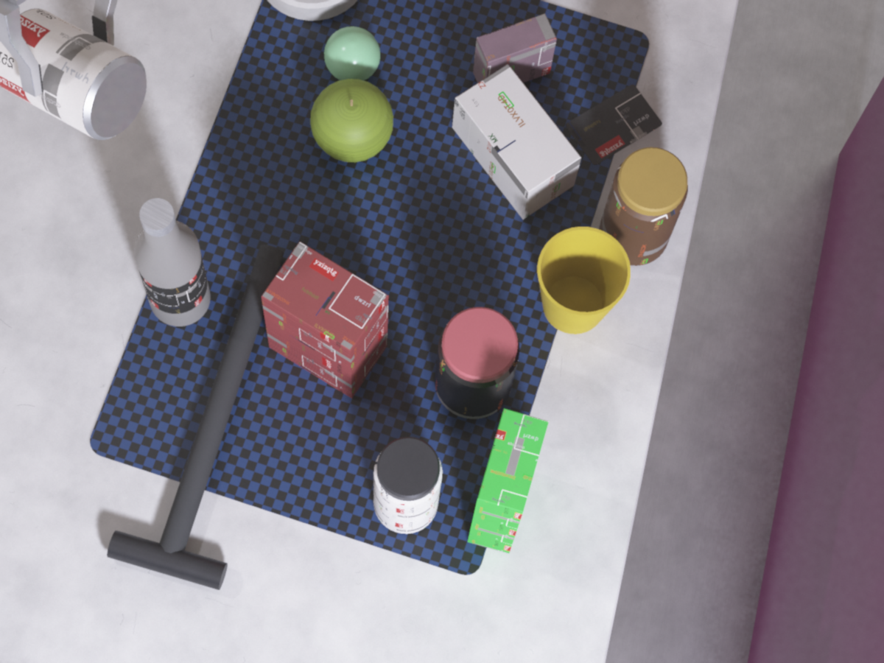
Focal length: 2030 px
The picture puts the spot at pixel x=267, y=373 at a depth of 2.0 m.
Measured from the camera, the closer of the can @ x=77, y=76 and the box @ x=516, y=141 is the can.
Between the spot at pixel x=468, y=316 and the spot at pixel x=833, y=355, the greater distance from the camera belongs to the spot at pixel x=833, y=355.
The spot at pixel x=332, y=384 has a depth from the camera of 2.0 m.
